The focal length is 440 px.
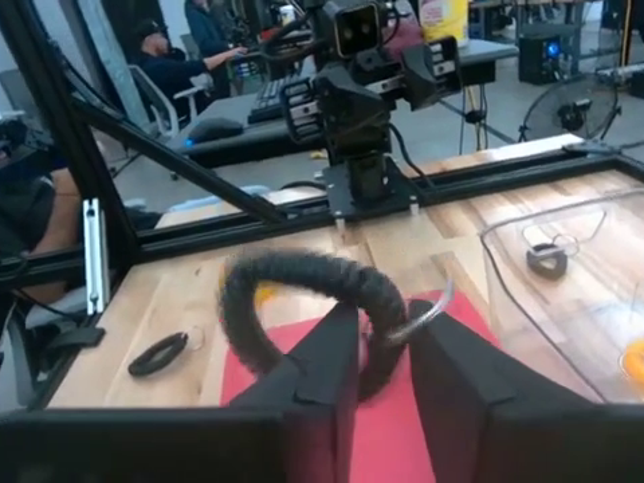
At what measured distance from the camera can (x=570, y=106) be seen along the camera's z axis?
8.023 feet

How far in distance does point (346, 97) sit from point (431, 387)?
0.323m

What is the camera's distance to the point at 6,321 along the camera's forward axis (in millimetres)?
1147

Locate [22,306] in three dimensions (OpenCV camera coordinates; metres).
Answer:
(-0.761, 0.166, 1.133)

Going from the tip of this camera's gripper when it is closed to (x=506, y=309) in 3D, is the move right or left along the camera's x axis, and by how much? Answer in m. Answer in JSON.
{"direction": "right", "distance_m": 0.158}

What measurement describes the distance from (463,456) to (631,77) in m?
4.424

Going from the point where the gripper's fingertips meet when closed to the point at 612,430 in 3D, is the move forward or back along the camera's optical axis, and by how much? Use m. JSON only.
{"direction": "back", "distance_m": 0.071}

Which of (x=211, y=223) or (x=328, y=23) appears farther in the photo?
(x=211, y=223)

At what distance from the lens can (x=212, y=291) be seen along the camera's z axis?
1.723 feet

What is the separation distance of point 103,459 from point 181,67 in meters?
3.675

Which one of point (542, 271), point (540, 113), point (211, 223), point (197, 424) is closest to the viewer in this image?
point (197, 424)

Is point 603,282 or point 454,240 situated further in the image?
point 454,240

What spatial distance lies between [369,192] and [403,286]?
0.624 ft

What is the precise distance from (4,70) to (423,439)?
4421mm

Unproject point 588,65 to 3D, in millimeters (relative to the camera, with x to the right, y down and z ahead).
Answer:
(2528, -1673, 3971)

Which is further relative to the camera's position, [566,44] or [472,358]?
[566,44]

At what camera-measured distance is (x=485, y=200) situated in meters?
0.600

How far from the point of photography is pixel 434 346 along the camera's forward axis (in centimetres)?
8.3

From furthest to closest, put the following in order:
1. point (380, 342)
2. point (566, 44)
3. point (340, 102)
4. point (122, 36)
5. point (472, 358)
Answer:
point (122, 36) > point (566, 44) > point (340, 102) > point (380, 342) > point (472, 358)

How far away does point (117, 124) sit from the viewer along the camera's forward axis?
1.800 feet

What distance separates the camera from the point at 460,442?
7.1 cm

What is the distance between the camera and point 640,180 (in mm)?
561

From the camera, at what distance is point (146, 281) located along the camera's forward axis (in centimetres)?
58.1

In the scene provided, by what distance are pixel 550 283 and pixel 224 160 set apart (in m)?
0.702

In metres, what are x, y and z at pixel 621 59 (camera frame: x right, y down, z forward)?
(2.545, -1.542, 3.532)

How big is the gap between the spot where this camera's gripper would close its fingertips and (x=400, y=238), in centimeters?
45.4

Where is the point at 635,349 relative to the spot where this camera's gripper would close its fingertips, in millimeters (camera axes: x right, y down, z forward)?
(229, 65, 215)
